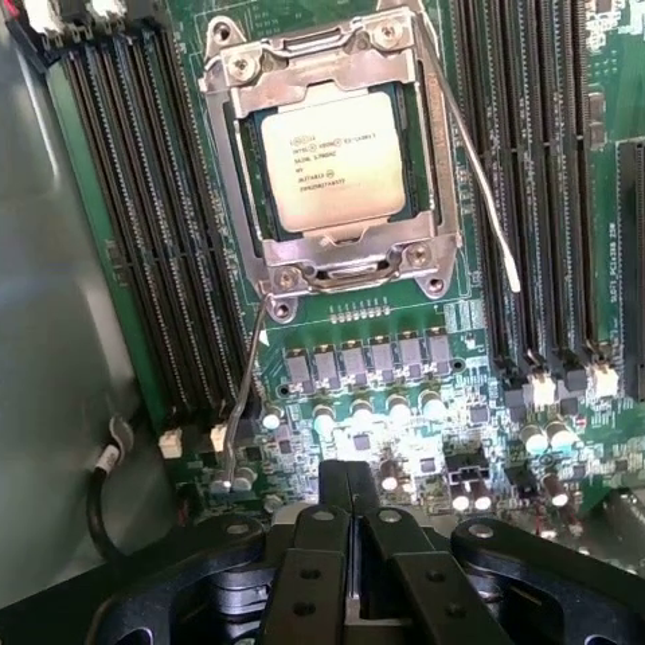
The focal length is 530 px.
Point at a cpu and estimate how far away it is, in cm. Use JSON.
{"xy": [337, 164], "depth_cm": 17.0}
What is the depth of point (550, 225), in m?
0.176
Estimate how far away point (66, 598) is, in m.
0.079
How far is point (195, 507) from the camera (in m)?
0.228
